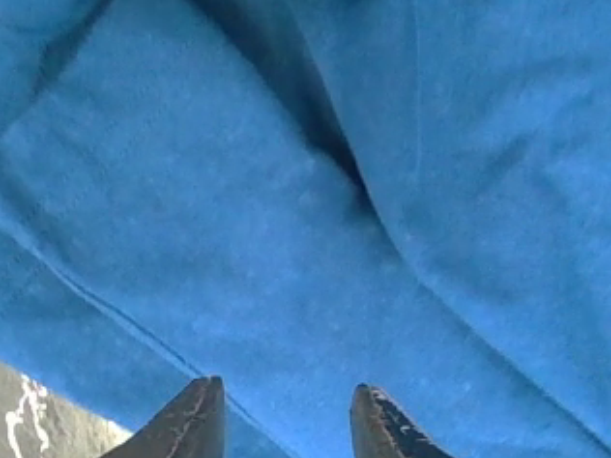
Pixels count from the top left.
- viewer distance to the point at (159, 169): 8 in
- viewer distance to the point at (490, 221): 8 in
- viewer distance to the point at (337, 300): 8 in
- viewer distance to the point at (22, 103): 8 in
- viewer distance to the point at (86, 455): 9 in
